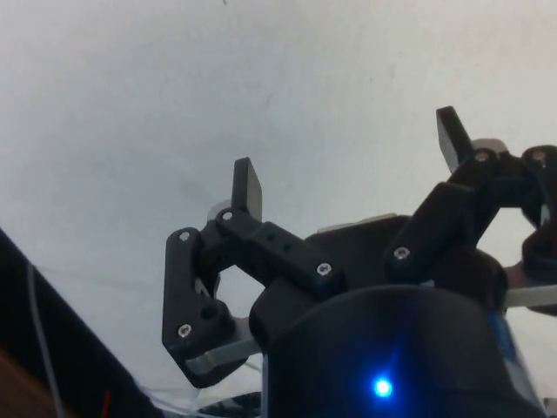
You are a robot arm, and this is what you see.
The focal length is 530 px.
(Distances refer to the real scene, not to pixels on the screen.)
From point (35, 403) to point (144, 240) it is 56.0 cm.
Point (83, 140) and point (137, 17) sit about 13.3 cm from each other.
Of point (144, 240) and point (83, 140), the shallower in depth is point (83, 140).
